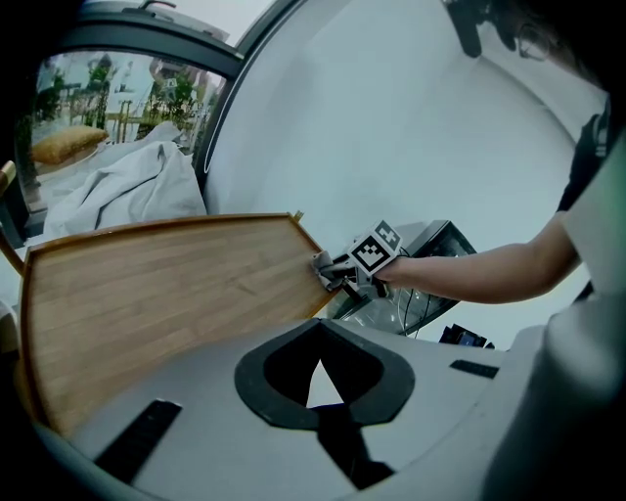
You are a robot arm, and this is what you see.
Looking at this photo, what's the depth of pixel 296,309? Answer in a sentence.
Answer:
Pixel 296,309 is at a depth of 27.8 cm.
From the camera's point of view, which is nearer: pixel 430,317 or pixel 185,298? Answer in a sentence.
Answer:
In the comparison between pixel 430,317 and pixel 185,298, the closer to the camera is pixel 185,298.
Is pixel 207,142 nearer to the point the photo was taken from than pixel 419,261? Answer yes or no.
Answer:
No
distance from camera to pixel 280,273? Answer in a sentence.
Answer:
The z-distance from the camera to pixel 280,273 is 31.5 cm.
